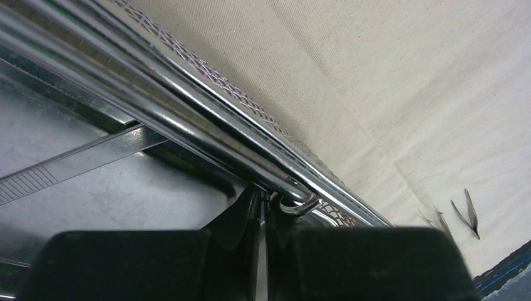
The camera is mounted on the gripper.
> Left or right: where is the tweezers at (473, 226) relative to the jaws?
Right
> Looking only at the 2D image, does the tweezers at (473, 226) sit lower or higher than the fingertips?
Lower
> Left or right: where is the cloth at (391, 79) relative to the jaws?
Right
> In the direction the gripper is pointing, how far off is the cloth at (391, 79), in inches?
1.6 inches
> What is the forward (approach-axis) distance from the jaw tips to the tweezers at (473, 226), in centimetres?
3.7 centimetres
